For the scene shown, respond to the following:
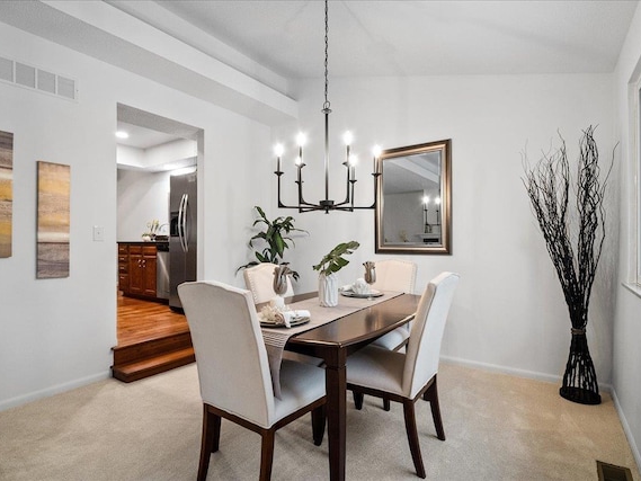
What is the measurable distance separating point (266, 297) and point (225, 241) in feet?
4.99

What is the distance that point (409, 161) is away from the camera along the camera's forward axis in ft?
12.6

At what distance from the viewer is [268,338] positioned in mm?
1718

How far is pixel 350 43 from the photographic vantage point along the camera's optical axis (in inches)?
132

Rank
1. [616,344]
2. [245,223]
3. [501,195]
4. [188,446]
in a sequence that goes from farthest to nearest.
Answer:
1. [245,223]
2. [501,195]
3. [616,344]
4. [188,446]

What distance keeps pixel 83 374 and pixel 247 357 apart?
2.21 m

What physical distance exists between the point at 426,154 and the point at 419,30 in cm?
114

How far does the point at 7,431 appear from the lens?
2.26 m

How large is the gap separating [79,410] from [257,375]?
180cm

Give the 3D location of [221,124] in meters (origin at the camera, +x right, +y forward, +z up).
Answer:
(-1.09, 4.17, 1.27)

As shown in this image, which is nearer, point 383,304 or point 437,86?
point 383,304

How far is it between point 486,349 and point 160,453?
2.74 meters

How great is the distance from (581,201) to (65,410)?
13.2ft

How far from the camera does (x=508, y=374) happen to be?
3.31m

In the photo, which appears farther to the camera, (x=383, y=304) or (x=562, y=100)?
(x=562, y=100)

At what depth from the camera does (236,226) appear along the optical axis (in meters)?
4.36

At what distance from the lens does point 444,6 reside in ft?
8.28

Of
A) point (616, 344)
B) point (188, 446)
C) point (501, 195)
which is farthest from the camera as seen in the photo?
point (501, 195)

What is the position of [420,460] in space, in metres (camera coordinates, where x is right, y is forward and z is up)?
(0.48, 1.85, -1.06)

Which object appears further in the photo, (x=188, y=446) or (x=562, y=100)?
(x=562, y=100)

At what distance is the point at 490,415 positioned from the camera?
8.31ft

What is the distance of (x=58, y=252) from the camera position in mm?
2831

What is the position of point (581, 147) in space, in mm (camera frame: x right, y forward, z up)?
(2044, 3024, 731)
